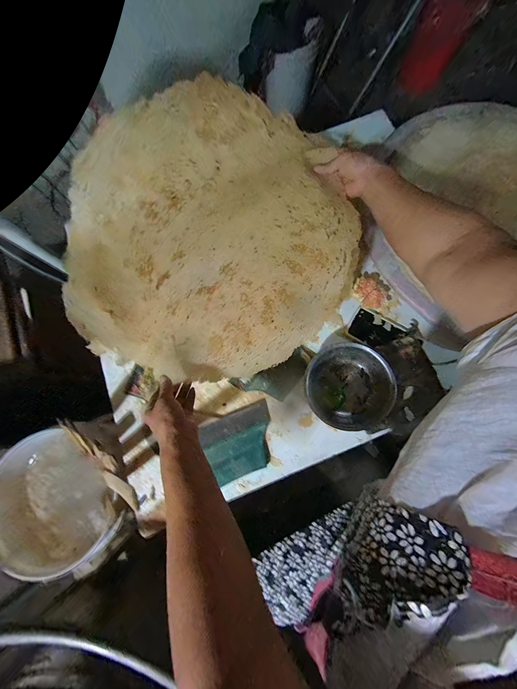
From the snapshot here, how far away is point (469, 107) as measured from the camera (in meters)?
0.655

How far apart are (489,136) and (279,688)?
1095mm

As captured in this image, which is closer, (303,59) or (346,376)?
(346,376)

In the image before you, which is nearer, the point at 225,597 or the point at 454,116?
the point at 225,597

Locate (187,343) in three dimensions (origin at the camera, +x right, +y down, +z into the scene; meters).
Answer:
(-0.135, -0.001, 0.441)

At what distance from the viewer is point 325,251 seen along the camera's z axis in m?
0.415

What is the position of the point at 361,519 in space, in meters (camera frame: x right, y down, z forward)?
(0.109, 0.186, 0.247)

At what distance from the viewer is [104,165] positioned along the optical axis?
47.9 centimetres

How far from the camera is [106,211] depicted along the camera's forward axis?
1.745 ft

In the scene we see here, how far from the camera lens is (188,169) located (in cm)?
52.0

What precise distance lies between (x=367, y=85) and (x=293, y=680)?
254.5 centimetres

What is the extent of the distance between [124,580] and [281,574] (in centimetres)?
47.6

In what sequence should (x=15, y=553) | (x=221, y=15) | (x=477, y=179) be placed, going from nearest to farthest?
(x=15, y=553) → (x=477, y=179) → (x=221, y=15)

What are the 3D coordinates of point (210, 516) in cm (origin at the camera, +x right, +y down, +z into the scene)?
(-5.2, 18.8, 25.5)

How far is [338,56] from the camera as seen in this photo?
1.492 metres

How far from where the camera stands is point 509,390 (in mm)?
175

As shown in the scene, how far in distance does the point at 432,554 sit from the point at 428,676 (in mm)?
61

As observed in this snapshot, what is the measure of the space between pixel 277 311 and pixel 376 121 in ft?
2.280

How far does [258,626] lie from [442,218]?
0.491 metres

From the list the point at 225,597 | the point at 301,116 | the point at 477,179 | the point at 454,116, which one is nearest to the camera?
the point at 225,597

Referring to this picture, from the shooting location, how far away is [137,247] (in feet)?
1.732

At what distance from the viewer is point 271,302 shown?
1.410 ft

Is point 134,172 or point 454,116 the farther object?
point 454,116
